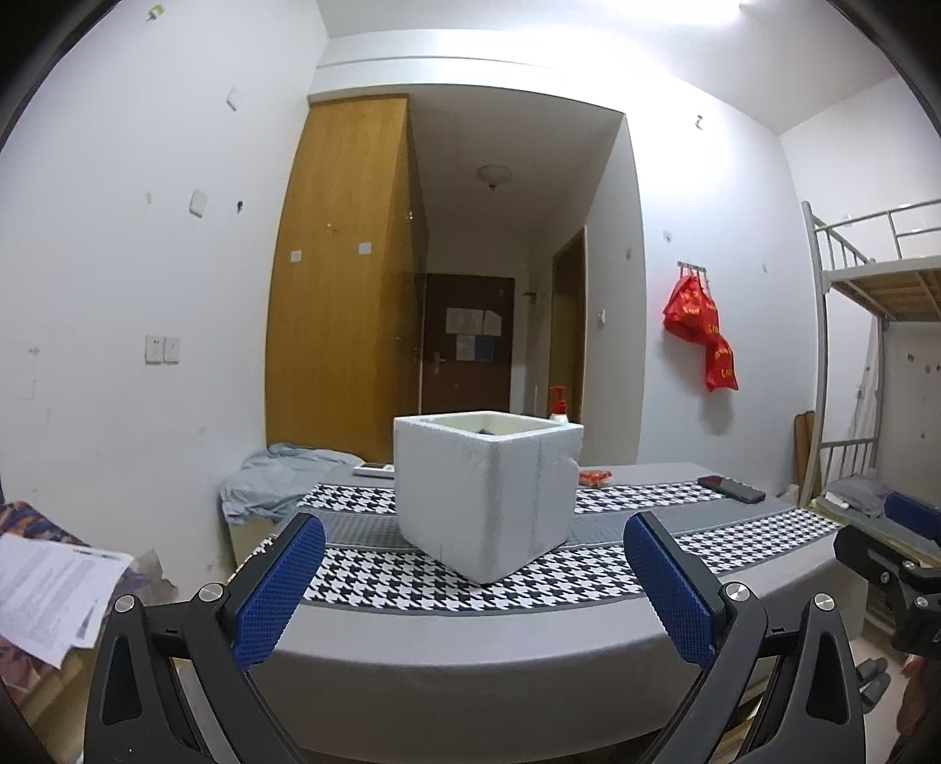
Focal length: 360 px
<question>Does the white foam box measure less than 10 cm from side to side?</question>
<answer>no</answer>
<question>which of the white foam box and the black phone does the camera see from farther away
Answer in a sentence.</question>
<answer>In terms of distance to the camera, between the white foam box and the black phone the larger belongs to the black phone.</answer>
